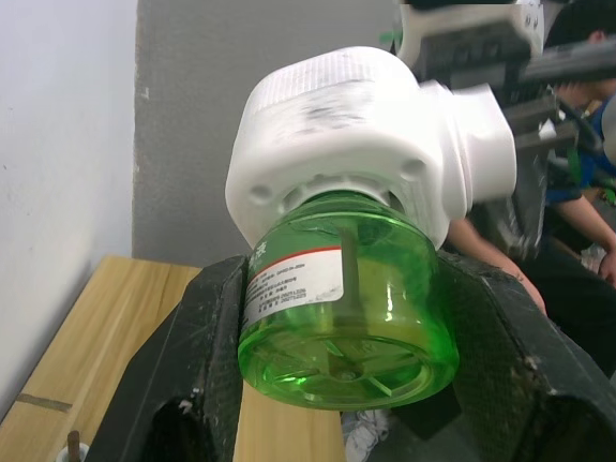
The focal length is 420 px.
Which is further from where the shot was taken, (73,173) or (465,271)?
(73,173)

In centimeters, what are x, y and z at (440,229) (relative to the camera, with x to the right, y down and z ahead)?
(3.4, 0.0, 11.1)

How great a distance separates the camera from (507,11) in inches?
5.79

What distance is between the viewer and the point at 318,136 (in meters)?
0.09

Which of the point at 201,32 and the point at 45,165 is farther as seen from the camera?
the point at 201,32

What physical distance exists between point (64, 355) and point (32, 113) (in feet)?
0.75

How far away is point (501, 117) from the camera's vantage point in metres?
0.11

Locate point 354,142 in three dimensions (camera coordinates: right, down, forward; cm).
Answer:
(1.0, -1.9, 9.1)

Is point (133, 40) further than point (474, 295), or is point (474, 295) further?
point (133, 40)

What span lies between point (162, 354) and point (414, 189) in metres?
0.06

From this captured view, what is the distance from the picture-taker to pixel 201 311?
71mm

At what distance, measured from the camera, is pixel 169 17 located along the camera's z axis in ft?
1.97

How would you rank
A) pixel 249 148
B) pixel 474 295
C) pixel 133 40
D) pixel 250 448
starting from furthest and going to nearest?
pixel 133 40 > pixel 250 448 > pixel 249 148 > pixel 474 295

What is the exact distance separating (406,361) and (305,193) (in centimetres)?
4.2

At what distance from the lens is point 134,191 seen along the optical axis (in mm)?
706

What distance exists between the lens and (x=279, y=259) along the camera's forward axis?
0.08m

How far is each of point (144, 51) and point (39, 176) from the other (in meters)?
0.33

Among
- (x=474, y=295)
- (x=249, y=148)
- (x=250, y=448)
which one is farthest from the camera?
(x=250, y=448)

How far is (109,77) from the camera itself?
1.665 feet

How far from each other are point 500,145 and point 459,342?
0.177 ft

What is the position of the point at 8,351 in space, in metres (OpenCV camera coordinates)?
(-0.248, 0.099, 0.350)

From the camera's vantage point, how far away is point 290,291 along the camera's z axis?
7.5 centimetres

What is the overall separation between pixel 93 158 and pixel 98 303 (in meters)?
0.17
